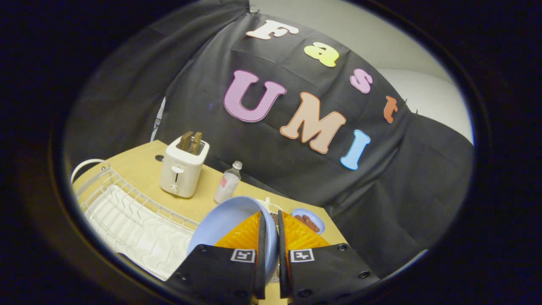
What is the distance between the spot at x=176, y=73 and the spot at x=247, y=237, measured point to point in cm?
96.1cm
Depth to the spot at x=310, y=81, please. (in cm)
68.6cm
Next: the spot at x=217, y=237 or the spot at x=350, y=110, which is closer to the camera?
The spot at x=217, y=237
how far away is the spot at x=176, y=73 from the camera in this shot
(in cm)
51.2cm
Give the depth of the spot at x=247, y=237 relative to the camera. (in cm)
8.8cm
In the actual world, the spot at x=384, y=149 is how far from the spot at x=310, y=81 in cm?
80.9cm
please estimate depth for the spot at x=296, y=135
(in cm)
77.2cm
